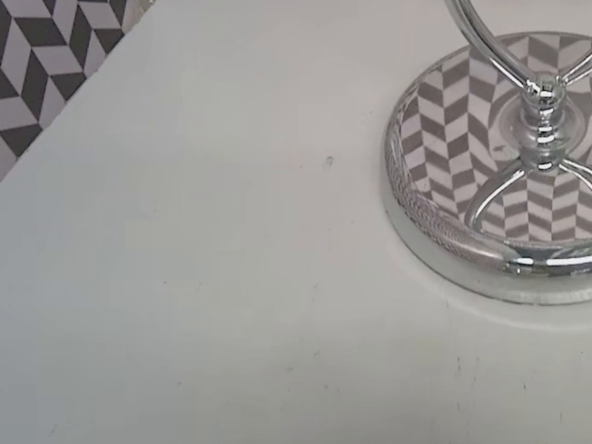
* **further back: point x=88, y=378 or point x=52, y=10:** point x=52, y=10
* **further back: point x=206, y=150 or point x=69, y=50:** point x=69, y=50
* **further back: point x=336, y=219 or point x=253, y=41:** point x=253, y=41
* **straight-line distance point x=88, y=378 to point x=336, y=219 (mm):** 108
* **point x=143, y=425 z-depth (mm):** 248
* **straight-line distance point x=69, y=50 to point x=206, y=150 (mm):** 207
